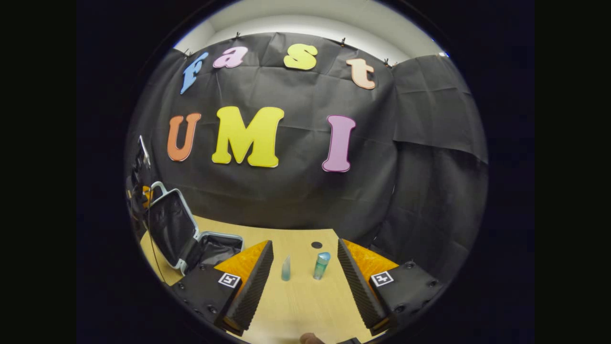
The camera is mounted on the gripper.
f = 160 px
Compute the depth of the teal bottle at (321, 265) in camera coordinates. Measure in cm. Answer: 45.6 centimeters.
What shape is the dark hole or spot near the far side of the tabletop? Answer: It looks round, appearing as an oval from this angle.
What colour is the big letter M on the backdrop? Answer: Yellow
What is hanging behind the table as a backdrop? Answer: A large black cloth or sheet hangs behind the table.
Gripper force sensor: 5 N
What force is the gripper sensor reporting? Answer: 5 N
